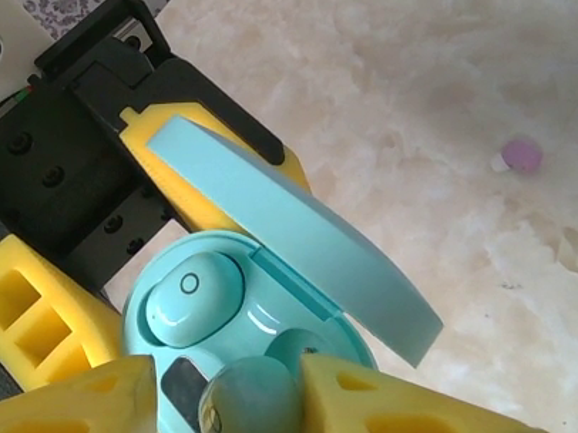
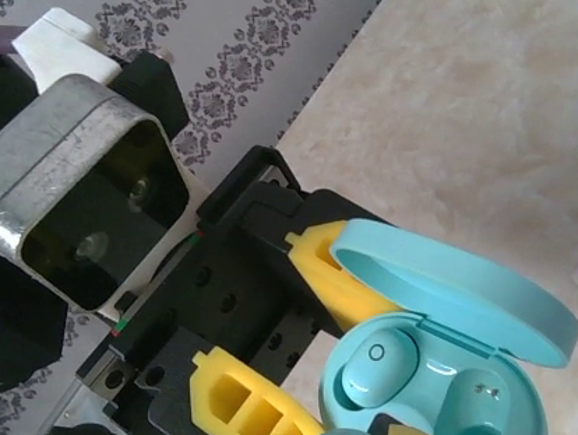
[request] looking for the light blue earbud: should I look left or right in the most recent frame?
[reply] right
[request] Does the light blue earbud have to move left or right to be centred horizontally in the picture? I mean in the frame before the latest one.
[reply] right
